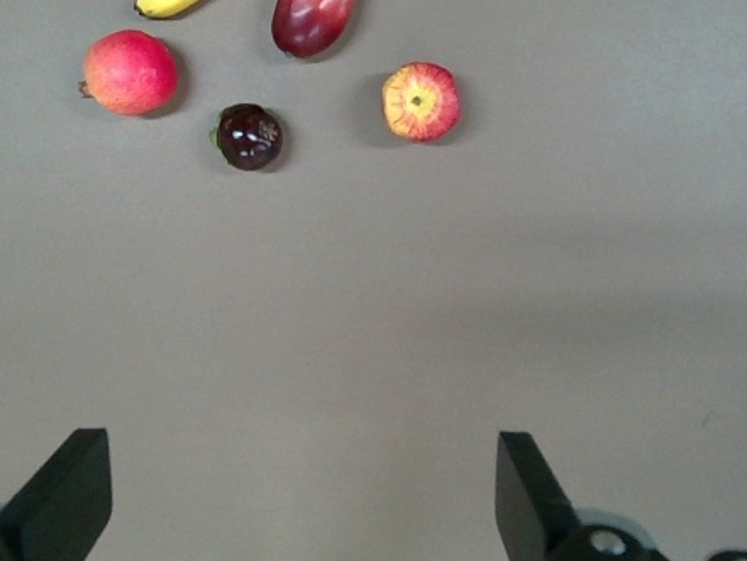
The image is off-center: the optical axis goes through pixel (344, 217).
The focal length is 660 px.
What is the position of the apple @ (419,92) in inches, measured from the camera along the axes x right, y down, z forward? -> (2.5, -4.2, 22.0)
